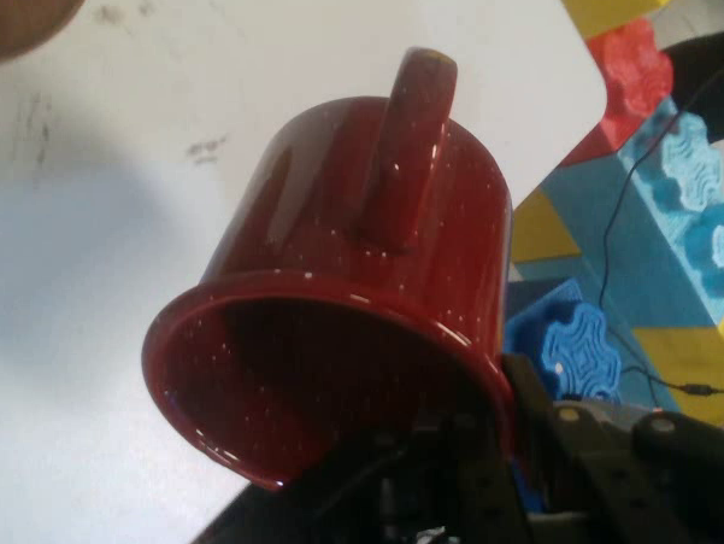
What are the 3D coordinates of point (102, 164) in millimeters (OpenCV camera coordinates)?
(-125, -52, 355)

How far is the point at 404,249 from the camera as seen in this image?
0.495 ft

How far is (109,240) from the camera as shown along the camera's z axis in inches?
13.97

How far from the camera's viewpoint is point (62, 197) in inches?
13.56

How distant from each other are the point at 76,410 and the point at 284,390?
0.558ft

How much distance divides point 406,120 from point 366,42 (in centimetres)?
30.9

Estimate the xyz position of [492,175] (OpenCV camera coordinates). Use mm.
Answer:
(34, -26, 193)

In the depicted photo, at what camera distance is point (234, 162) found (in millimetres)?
392

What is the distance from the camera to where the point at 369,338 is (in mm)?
225

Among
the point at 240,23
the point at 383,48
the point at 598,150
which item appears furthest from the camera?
the point at 598,150

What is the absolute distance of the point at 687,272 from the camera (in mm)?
987

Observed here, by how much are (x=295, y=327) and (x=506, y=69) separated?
0.339 m

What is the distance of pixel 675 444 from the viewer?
12.8 cm

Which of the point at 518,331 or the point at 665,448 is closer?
the point at 665,448

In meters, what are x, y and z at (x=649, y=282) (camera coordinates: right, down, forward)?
(0.407, 0.015, 1.039)

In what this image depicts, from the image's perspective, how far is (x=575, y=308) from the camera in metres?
0.769

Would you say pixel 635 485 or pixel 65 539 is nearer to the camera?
pixel 635 485

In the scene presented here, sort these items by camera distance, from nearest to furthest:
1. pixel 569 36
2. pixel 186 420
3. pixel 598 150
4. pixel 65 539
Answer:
1. pixel 186 420
2. pixel 65 539
3. pixel 569 36
4. pixel 598 150

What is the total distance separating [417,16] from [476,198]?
318 mm

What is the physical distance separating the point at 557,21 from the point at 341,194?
16.87 inches

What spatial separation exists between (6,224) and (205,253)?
0.306 feet

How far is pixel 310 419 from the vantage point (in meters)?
0.216

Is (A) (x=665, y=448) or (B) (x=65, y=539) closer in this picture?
(A) (x=665, y=448)
